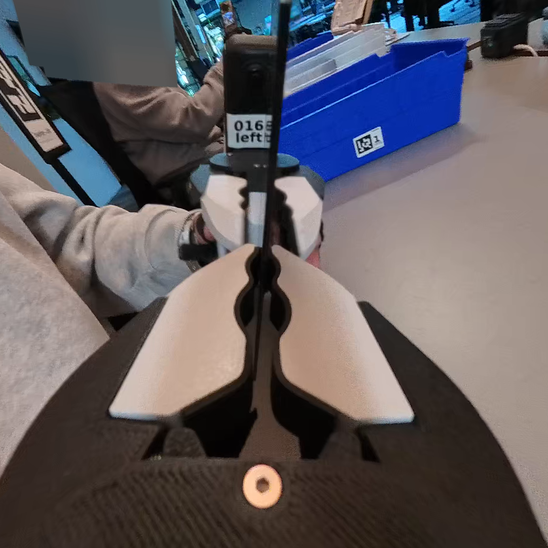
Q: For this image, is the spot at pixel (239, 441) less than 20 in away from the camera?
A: yes
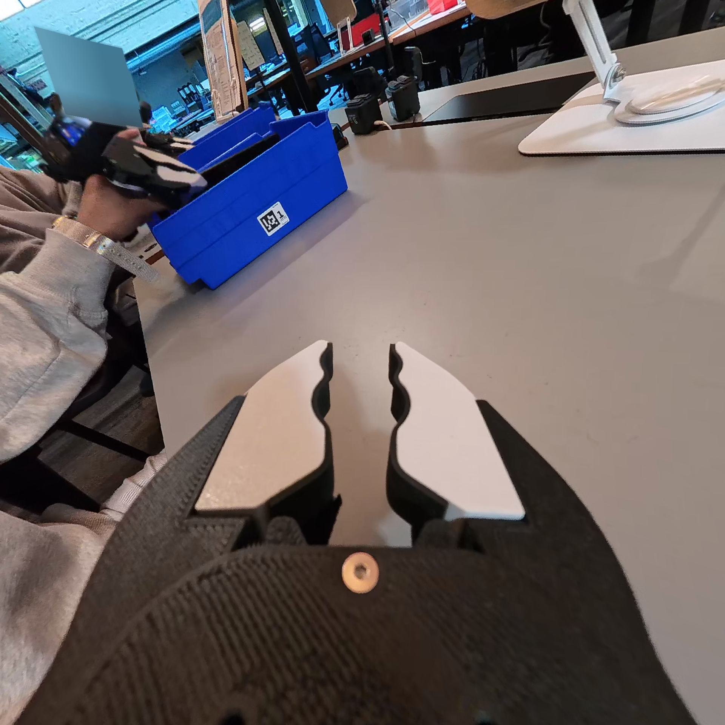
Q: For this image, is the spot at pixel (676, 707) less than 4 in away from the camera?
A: yes
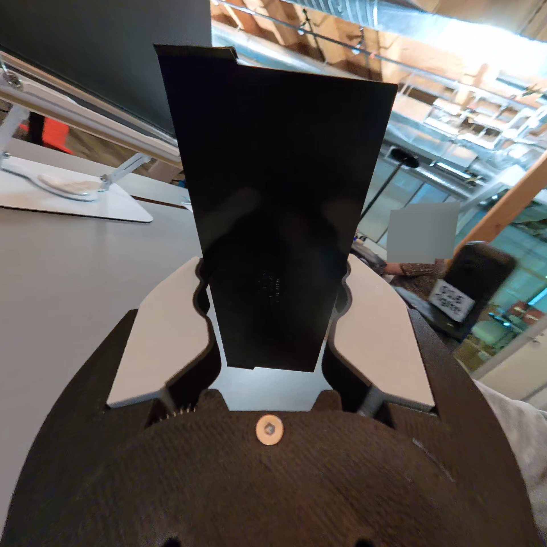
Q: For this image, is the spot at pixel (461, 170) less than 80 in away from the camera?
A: no
